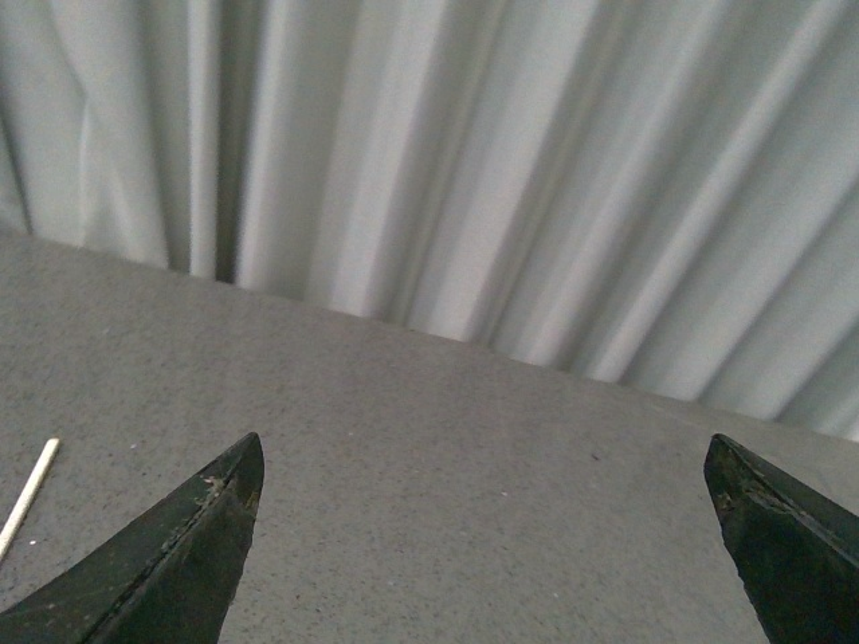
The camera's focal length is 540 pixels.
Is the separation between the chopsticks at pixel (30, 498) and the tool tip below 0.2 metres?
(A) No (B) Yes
(A) No
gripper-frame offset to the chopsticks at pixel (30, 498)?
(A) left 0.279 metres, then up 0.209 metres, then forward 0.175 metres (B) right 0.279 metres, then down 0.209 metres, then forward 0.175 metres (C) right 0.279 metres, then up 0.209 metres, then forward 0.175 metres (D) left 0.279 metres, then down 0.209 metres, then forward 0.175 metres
(D) left 0.279 metres, then down 0.209 metres, then forward 0.175 metres
